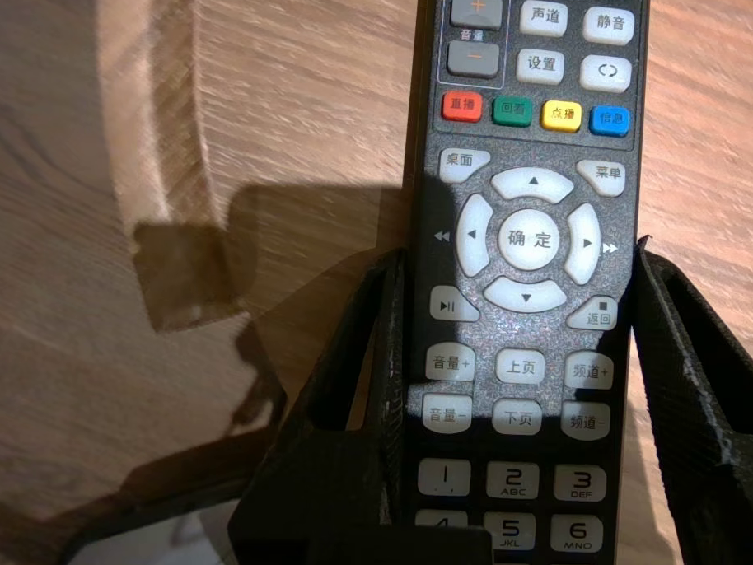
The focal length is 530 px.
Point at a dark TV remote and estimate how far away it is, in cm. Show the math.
Pixel: (524, 154)
Edge pixels: (410, 263), (628, 275)
Size in pixels = √((628 - 410)² + (275 - 263)²) = 218 px
Physical size ≈ 3.8 cm
Depth = focal length · physical size / size in pixels = 530 · 3.8 / 218 = 9.2 cm
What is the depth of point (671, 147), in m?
0.132
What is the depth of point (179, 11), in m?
0.119
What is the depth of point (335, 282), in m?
0.124
